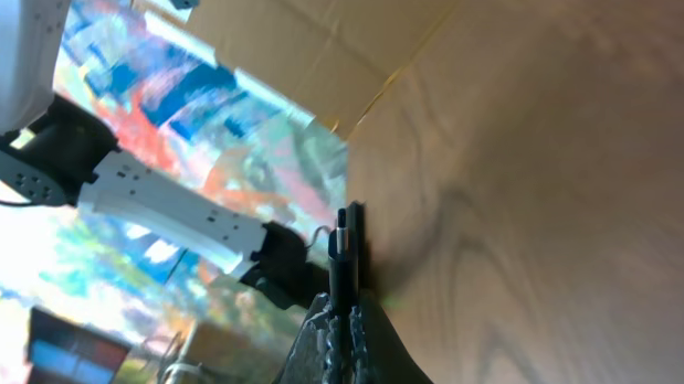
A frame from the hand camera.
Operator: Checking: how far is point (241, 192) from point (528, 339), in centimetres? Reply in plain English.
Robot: 97.6 cm or so.
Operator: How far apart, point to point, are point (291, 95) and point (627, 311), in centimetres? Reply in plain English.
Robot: About 83.1 cm.
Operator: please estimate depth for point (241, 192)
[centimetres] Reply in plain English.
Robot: Maybe 112.6 cm.
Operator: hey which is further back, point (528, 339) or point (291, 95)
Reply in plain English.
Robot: Point (291, 95) is the farther one.
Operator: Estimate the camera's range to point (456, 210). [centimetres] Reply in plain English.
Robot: Looks like 42.4 cm.
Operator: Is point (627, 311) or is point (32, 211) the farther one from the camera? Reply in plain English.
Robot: Point (32, 211) is further away.
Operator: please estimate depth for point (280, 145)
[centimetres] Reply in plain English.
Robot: Close to 102.1 cm.
